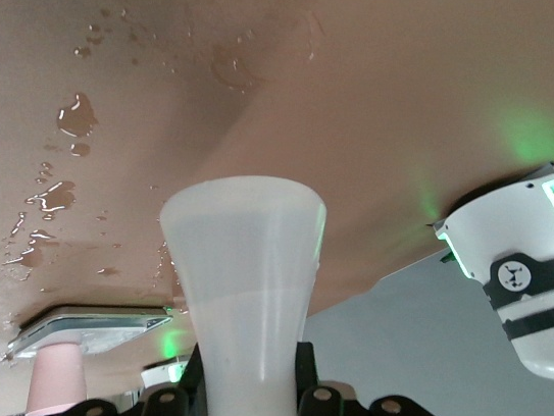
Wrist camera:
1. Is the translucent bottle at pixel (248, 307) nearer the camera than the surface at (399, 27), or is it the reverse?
Closer: the translucent bottle at pixel (248, 307)
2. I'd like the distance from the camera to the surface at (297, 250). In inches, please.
Estimated at 5.8 in.
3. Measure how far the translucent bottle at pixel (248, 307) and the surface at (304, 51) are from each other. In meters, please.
Somewhere around 0.169 m.
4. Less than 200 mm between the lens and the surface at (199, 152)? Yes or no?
No.
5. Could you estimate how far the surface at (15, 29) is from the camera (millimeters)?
190 mm, roughly.
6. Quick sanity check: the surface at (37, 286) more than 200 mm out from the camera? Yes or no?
Yes.
